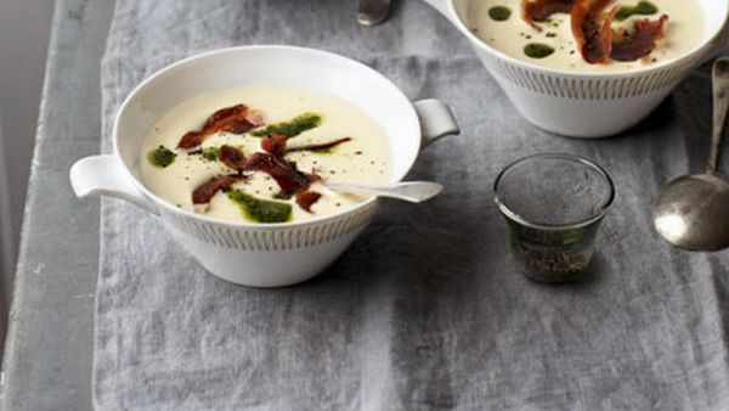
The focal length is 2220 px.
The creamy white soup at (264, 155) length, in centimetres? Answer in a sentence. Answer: I'd say 13.0 centimetres.
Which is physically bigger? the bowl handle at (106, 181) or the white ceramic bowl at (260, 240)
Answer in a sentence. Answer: It'd be the white ceramic bowl.
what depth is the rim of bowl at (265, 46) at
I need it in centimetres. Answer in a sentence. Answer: The depth is 121.9 centimetres.
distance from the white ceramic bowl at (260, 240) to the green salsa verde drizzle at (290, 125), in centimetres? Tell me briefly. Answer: roughly 10.2 centimetres
